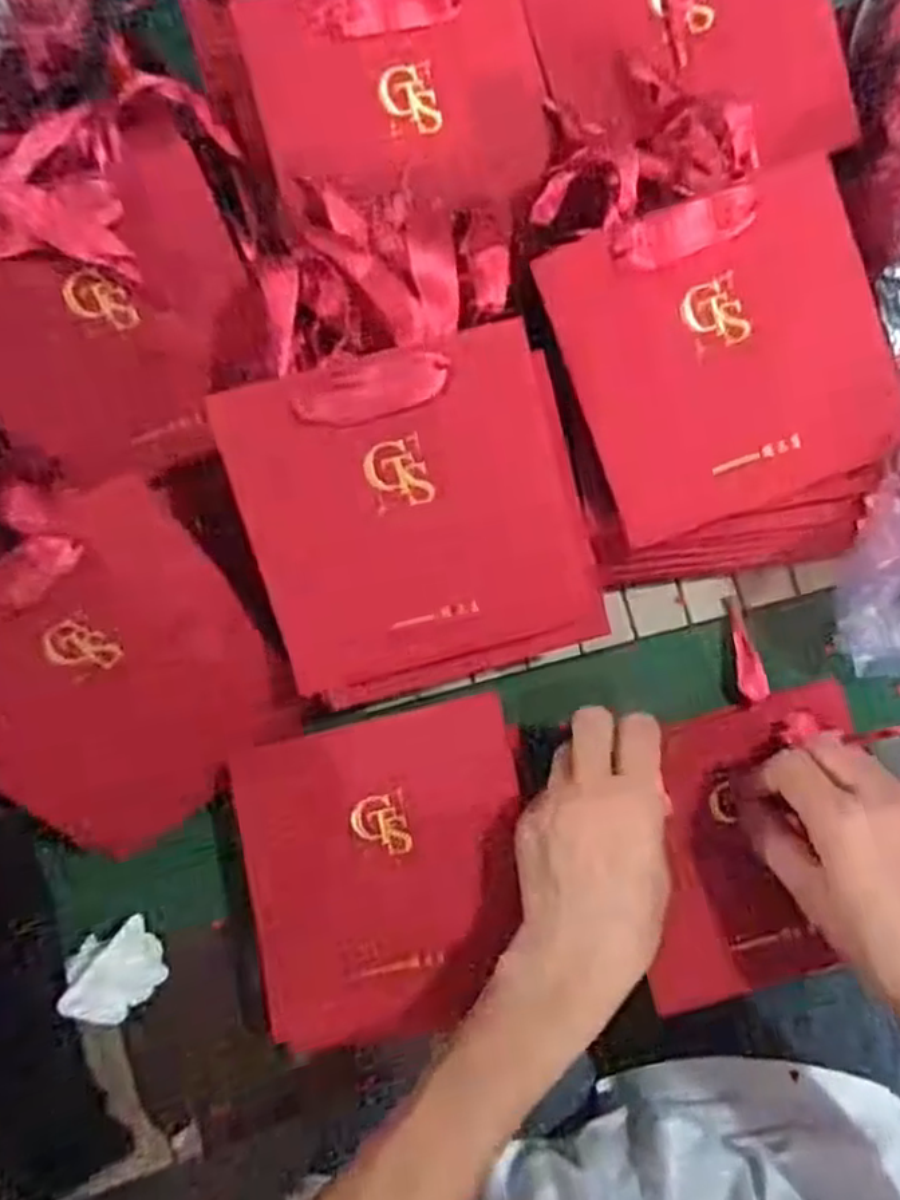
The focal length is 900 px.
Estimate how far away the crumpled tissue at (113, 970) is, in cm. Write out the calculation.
Edges: (61, 1016), (155, 934)
Physical size ≈ 6.4 cm
Size in the image = √((155 − 61)² + (1016 − 934)²) = 125 px
Distance from the camera = focal length × physical size ÷ size in the image = 900 × 6.4 ÷ 125 = 46.1 cm
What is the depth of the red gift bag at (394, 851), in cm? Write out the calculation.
Edges: (376, 717), (376, 1040)
Physical size ≈ 15.6 cm
Size in the image = 1040 − 717 = 323 px
Distance from the camera = focal length × physical size ÷ size in the image = 900 × 15.6 ÷ 323 = 43.5 cm
